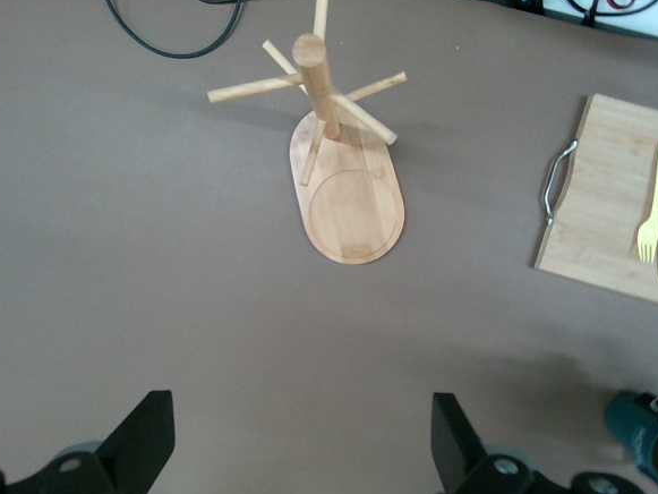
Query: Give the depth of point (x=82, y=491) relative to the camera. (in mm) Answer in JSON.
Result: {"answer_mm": 97}
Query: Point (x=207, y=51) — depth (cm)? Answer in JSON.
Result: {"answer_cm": 60.4}
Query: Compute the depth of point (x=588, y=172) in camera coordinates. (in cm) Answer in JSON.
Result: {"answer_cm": 57.2}
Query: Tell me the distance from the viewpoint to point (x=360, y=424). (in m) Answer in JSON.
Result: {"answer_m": 0.622}
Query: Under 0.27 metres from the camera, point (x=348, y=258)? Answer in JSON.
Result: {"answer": false}
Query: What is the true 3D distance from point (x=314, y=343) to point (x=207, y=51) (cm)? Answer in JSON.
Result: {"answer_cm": 43.1}
